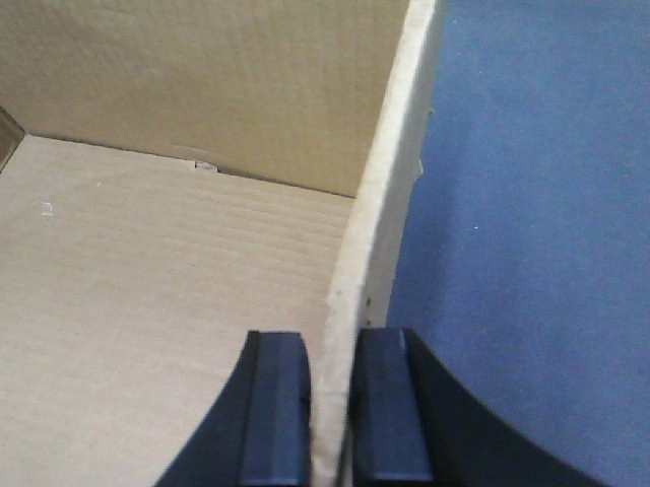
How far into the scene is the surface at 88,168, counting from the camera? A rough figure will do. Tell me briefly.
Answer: Depth: 14 in.
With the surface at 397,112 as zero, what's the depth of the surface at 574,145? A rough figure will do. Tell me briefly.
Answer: Roughly 17 in.
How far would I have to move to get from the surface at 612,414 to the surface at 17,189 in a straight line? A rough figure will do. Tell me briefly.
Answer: Looks like 19 in.
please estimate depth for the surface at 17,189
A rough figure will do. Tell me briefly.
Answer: That's 14 in.
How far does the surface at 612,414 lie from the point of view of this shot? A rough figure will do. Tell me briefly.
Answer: The depth is 16 in.
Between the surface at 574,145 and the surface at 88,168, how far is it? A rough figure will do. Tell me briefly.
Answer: I'd say 19 in.
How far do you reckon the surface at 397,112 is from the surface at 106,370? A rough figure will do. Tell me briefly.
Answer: Somewhere around 10 in.
